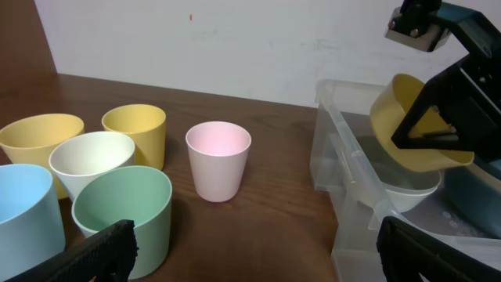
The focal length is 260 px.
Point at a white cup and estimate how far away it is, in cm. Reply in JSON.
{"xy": [98, 152], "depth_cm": 29.1}
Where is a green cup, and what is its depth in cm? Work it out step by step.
Position in the image: (127, 194)
Opposite edges: (97, 178), (168, 246)
Span in the image = √((168 − 97)² + (246 − 178)²) = 98 px
True span ≈ 9.2 cm
Distance from the camera = focal length × true span / span in the image = 260 × 9.2 / 98 = 24.4 cm
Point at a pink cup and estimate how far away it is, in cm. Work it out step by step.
Position in the image: (218, 139)
Opposite edges: (215, 121), (229, 198)
Span in the image = √((229 − 215)² + (198 − 121)²) = 78 px
True span ≈ 10.1 cm
Distance from the camera = focal length × true span / span in the image = 260 × 10.1 / 78 = 33.7 cm
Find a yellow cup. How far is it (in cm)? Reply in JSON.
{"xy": [32, 136], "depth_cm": 30.2}
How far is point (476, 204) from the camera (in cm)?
30.9
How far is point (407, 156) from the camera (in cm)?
24.8
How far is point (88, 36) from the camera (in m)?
0.593
